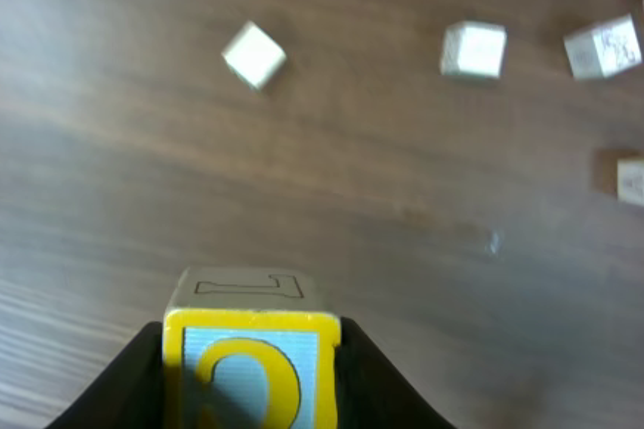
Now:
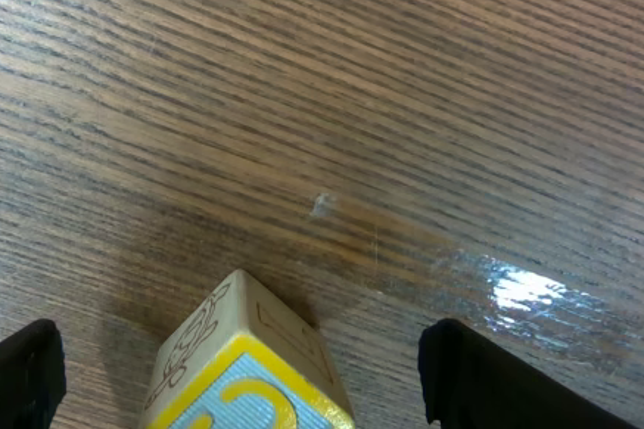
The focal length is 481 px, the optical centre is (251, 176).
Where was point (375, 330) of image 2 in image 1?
[422, 247]
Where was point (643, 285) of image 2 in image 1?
[505, 224]
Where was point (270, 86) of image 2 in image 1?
[384, 177]
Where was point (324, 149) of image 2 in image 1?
[401, 193]
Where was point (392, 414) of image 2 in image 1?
[431, 275]
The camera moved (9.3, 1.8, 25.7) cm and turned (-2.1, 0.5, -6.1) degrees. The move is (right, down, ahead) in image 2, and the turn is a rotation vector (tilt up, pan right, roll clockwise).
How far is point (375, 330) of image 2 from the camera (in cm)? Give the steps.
Match in image 1: (422, 247)
Lens distortion: small
Without the rotation = (422, 247) rotated by (2.1, -0.5, 6.1) degrees = (409, 246)
Parallax in y = 246 - 330 = -84 px
Pixels from centre = 246 - 176 = 70 px
Depth = (focal length * move down - pixels from centre * move ahead) / parallax = (481 * 1.8 - 70 * 25.7) / (-84) = (865.8 - 1799) / (-84) = -933.2 / (-84) = 11.1 cm
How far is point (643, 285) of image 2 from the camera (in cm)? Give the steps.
Match in image 1: (505, 224)
Lens distortion: small
Without the rotation = (505, 224) rotated by (2.1, -0.5, 6.1) degrees = (493, 232)
Parallax in x = 493 - 643 = -150 px
Pixels from centre = 493 - 251 = 242 px
Depth = (focal length * move right - pixels from centre * move ahead) / parallax = (481 * 9.3 - 242 * 25.7) / (-150) = (4473.3 - 6219.4) / (-150) = -1746.1 / (-150) = 11.6 cm
